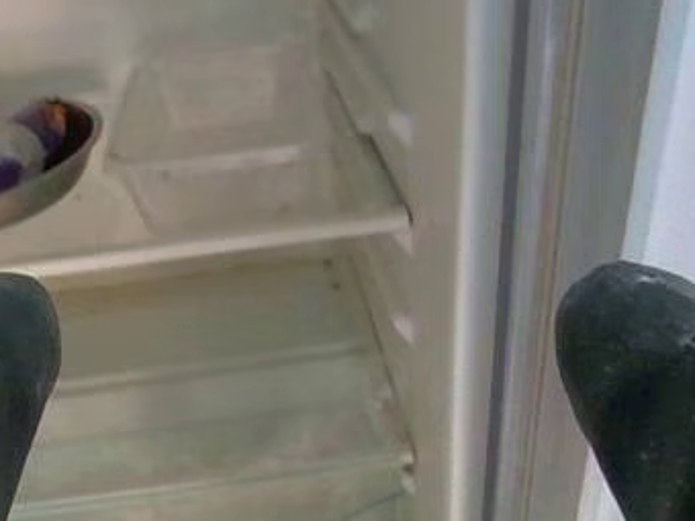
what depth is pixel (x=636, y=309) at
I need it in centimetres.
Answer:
Roughly 9.2 centimetres from the viewpoint.
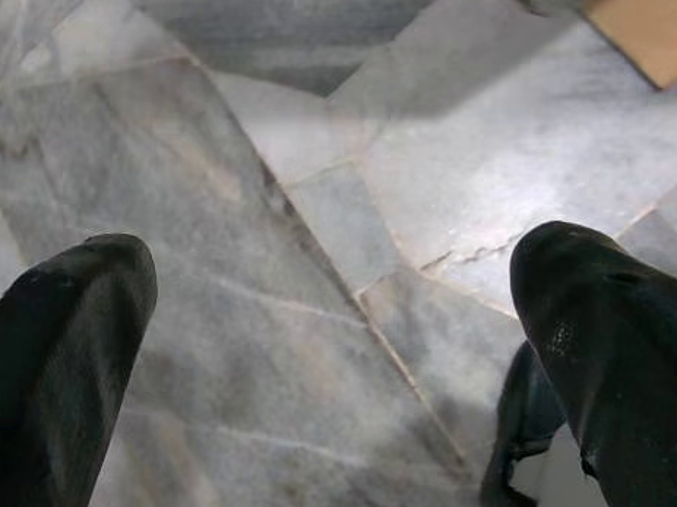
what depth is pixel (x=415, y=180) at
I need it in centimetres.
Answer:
Roughly 65.5 centimetres from the viewpoint.
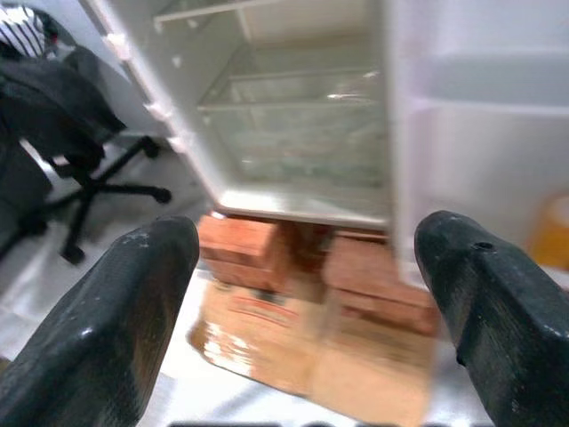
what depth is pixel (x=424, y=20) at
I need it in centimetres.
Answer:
Roughly 31.6 centimetres from the viewpoint.
